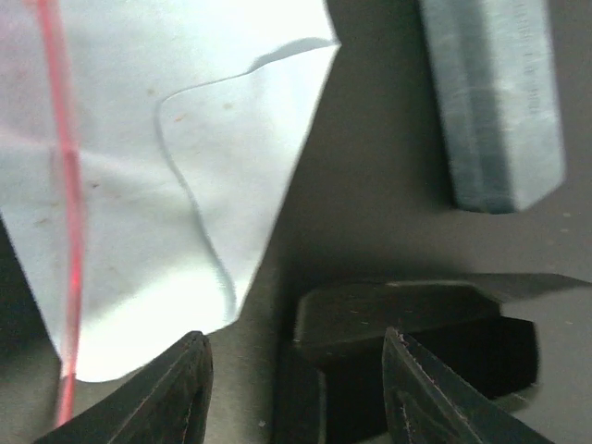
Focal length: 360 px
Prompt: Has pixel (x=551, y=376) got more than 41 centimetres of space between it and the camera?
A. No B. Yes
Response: A. No

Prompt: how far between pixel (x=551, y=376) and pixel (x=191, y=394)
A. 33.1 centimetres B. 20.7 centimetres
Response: A. 33.1 centimetres

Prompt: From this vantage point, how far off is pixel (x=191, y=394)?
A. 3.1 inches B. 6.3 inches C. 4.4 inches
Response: A. 3.1 inches

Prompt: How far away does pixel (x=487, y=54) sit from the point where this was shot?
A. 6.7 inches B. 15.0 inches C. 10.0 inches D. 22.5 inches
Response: A. 6.7 inches

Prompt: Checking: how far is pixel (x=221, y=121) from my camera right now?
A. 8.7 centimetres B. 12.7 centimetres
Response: B. 12.7 centimetres

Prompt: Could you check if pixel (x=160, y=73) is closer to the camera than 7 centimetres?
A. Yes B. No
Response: B. No

